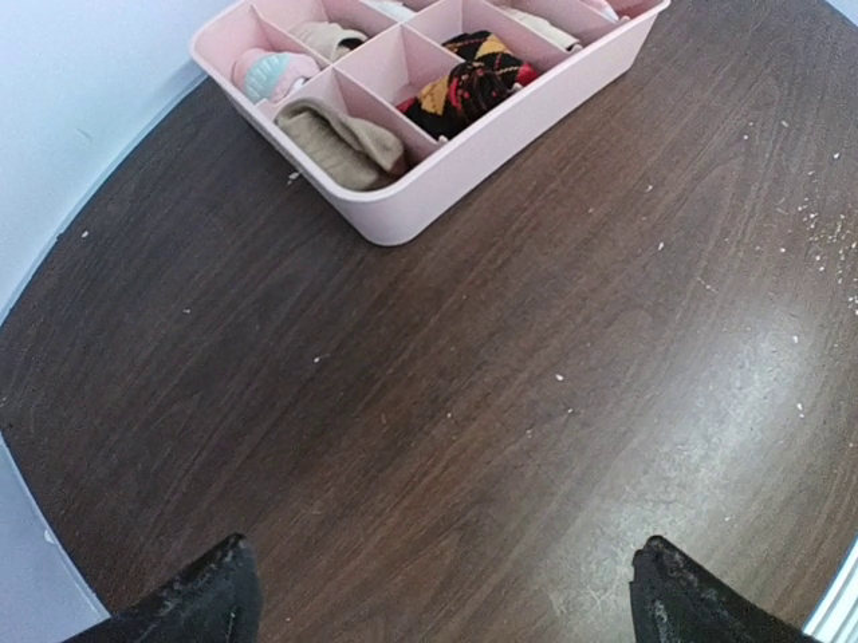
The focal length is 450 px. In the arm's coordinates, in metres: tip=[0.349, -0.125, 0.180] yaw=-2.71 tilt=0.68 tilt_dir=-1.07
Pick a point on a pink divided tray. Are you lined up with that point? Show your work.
Pink divided tray: at (404, 56)
Going straight down, the gripper lands at: (461, 497)
Gap right in the image ≈ -0.038 m
Gap up in the image ≈ 0.297 m
Image right, in the arm's axes = (cos(yaw), sin(yaw)) = (cos(-2.71), sin(-2.71)) = (-0.908, -0.418)
Image up, in the arm's axes = (-sin(yaw), cos(yaw)) = (0.418, -0.908)
Move = gap right * image right + gap up * image up = -0.038 * (-0.908, -0.418) + 0.297 * (0.418, -0.908) = (0.159, -0.254) m
Target = tip + move = (0.349, -0.125) + (0.159, -0.254) = (0.508, -0.379) m
Length of the move = sqrt(0.159^2 + (-0.254)^2) = 0.300 m
Lined up (within 0.02 m)? 0.300 >= 0.02, so no
